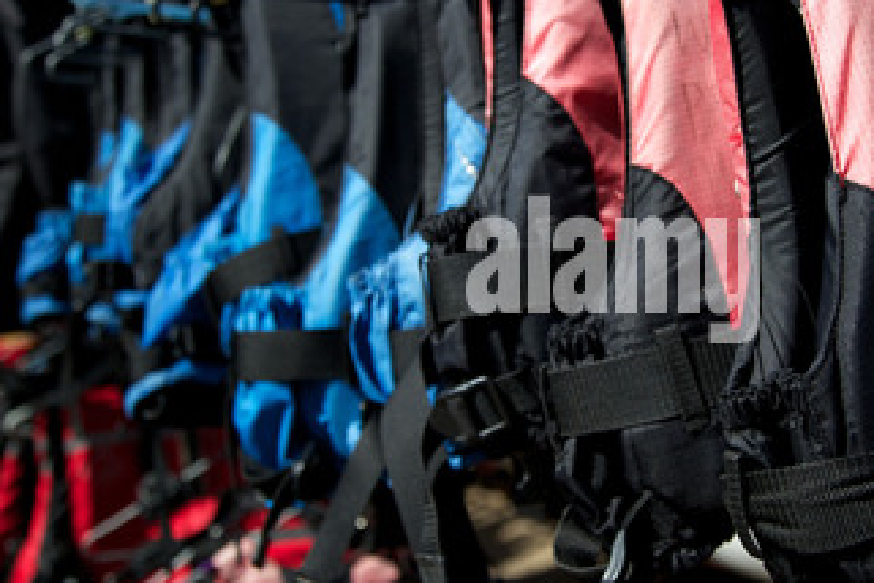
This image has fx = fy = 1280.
What is the Euclidean distance between the black webbing strap at x=442, y=532 and the point at x=736, y=489?
A. 6.1 inches
B. 12.2 inches
B.
Calculate the distance from the point at x=690, y=42 to the life jacket at x=257, y=200.
A. 20.3 inches
B. 10.4 inches
A.
Guess how far the point at x=254, y=371 is from the lens.
A. 66.4 inches
B. 43.2 inches
B.
